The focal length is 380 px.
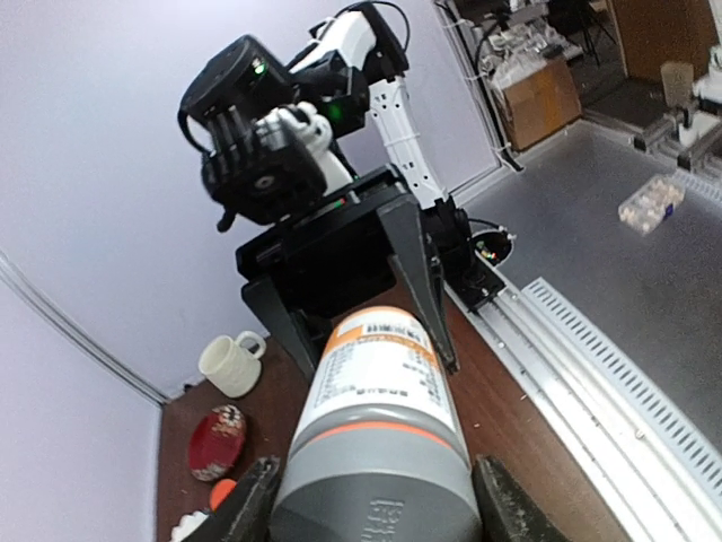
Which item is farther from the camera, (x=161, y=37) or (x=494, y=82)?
(x=494, y=82)

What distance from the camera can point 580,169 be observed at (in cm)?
65.6

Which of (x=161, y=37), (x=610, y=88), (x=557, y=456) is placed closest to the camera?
(x=557, y=456)

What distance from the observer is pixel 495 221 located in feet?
2.223

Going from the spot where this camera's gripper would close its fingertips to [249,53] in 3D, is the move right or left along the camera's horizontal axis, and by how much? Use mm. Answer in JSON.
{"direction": "left", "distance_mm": 71}

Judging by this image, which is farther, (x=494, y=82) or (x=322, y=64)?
(x=494, y=82)

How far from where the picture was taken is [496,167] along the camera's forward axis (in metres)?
0.783

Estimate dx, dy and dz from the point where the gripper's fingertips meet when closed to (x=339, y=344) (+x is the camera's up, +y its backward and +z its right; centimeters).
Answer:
(3.0, -4.6, -1.3)

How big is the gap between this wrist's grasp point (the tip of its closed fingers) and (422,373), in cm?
3.7

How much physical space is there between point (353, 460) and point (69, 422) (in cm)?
80.2

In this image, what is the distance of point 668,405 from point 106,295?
0.987 meters

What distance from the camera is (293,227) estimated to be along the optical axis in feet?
0.627

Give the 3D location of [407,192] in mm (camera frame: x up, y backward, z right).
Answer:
(43, -177, 17)

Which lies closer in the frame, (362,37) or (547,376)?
(362,37)

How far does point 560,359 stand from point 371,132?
1.689 feet

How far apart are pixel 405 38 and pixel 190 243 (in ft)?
1.876

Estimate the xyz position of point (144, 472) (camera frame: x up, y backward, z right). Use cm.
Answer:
(-41.4, -65.9, -49.5)

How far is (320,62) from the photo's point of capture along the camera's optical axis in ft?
0.900

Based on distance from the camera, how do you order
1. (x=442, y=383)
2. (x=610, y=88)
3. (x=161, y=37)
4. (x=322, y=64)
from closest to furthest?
(x=442, y=383) < (x=322, y=64) < (x=161, y=37) < (x=610, y=88)

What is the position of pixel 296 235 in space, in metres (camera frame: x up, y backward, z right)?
(0.024, -0.188, -0.038)

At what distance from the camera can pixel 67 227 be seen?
0.588m

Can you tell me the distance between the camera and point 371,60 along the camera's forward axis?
1.477 ft

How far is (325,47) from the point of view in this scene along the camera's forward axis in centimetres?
32.8

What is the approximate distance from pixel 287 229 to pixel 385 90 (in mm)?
373

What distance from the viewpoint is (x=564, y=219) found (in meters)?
0.593

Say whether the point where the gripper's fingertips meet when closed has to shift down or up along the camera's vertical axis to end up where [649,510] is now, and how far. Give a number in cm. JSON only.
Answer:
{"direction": "down", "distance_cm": 17.9}

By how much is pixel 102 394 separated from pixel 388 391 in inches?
34.43
